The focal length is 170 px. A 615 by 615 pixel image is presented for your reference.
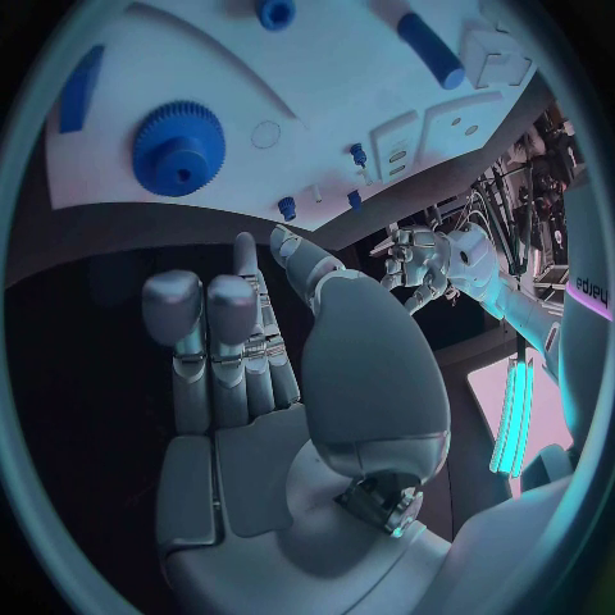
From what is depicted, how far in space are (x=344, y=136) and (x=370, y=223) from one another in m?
0.414

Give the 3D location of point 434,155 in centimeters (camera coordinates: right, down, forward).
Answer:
(19.9, -18.3, 17.4)

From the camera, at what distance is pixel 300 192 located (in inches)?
7.96

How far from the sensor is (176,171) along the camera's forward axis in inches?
2.75

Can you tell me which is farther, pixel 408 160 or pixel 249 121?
pixel 408 160

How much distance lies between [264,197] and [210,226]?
7.6cm

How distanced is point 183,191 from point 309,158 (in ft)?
0.385

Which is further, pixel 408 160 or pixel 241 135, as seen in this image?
pixel 408 160

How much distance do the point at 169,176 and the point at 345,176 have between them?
199mm

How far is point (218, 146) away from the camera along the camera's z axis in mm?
81

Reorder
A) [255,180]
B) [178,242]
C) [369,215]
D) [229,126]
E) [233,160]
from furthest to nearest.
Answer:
[369,215]
[178,242]
[255,180]
[233,160]
[229,126]

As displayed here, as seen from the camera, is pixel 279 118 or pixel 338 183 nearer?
pixel 279 118

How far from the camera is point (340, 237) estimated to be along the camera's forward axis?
0.531 meters

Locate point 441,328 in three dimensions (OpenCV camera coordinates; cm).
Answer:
(231.1, 27.6, 232.2)

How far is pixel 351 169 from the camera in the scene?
0.186 metres

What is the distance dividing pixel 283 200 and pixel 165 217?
13.6 cm

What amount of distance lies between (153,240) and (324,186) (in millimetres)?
220

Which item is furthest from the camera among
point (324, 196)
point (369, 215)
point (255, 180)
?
point (369, 215)

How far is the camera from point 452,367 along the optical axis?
6.372 feet

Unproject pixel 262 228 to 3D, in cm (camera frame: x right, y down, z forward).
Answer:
(-6.8, -10.6, 27.2)

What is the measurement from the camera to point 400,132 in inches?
4.83

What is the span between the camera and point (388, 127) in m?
0.120

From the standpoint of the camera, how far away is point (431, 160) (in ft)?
0.625
